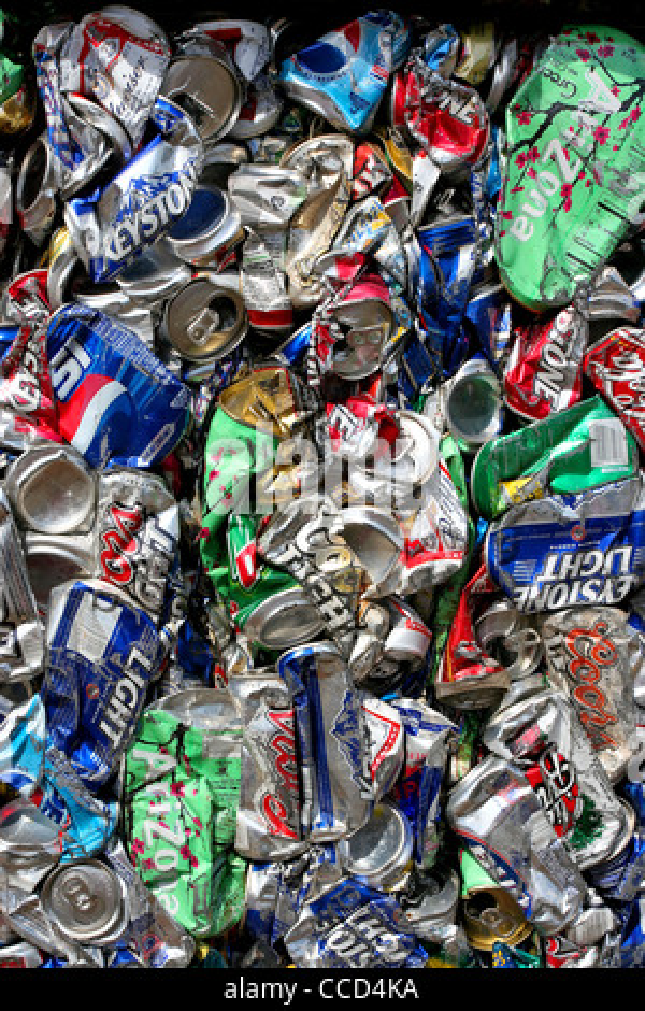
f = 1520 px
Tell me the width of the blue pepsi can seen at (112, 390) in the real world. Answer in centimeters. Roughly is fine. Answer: 7
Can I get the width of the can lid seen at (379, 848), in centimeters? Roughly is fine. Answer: 5
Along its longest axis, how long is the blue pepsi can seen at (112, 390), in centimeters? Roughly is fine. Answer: 11
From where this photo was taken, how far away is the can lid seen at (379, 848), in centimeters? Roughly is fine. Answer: 94
